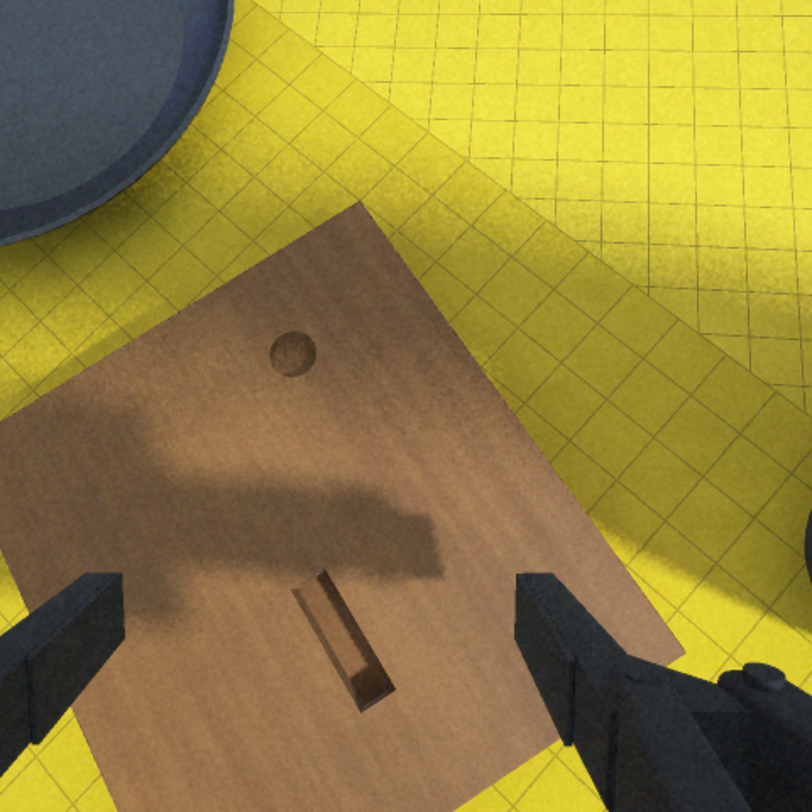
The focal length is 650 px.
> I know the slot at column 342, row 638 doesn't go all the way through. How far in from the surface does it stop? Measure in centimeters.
around 0.9 centimetres
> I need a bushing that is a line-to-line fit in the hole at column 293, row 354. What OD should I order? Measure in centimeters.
around 1.2 centimetres
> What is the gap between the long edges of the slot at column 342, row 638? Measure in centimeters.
around 0.9 centimetres
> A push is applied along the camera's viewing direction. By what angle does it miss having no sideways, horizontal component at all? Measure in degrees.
around 14 deg
